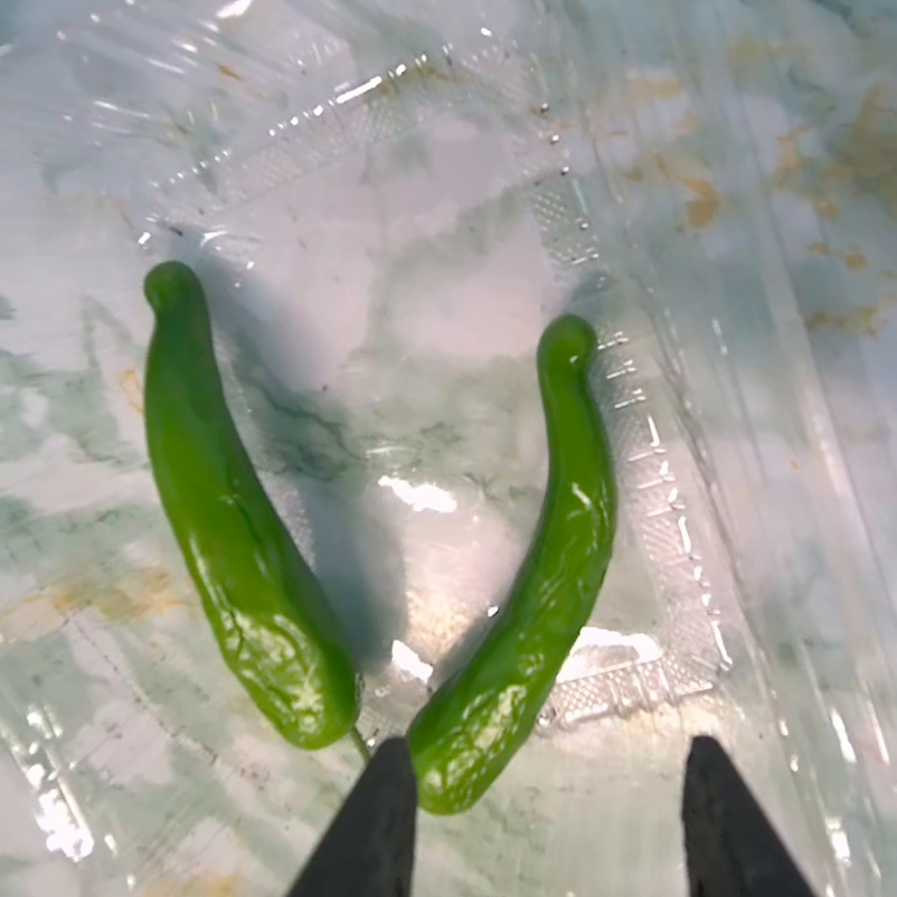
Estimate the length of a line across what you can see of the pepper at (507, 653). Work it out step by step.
Real span ~ 9.0 cm
Endpoints: (454, 813), (594, 395)
Span in the image = sqrt((594 - 454)**2 + (813 - 395)**2) = 441 px
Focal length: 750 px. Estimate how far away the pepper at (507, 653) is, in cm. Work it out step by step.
Distance from the camera = focal length * real span / span in the image = 750 * 9.0 / 441 = 15.3 cm
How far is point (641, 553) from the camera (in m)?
0.160
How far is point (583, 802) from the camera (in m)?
0.171
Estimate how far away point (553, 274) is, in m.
0.153
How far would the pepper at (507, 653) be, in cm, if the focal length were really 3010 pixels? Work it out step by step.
Distance from the camera = focal length * real span / span in the image = 3010 * 9.0 / 441 = 61.4 cm
